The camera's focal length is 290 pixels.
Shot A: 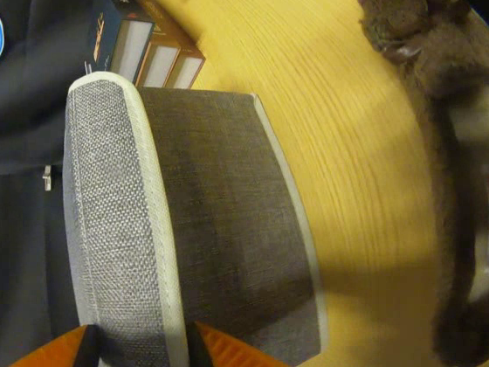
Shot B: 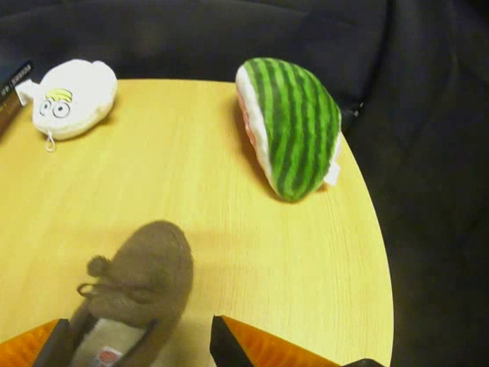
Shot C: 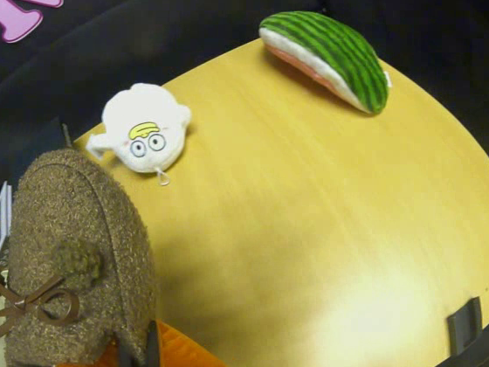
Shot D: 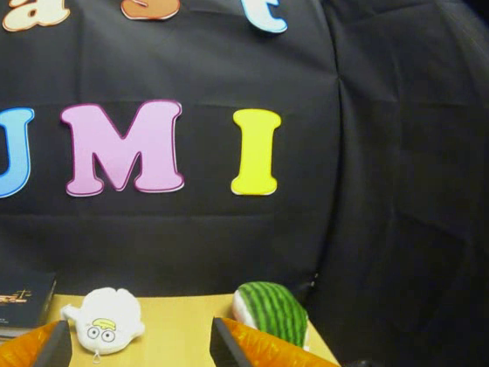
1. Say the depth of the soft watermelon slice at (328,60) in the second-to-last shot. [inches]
15.6
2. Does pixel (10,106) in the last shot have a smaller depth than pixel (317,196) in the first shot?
no
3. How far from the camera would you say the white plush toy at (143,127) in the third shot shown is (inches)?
17.6
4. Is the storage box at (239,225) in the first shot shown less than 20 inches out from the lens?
yes
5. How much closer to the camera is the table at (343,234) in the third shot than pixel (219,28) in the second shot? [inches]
10.6
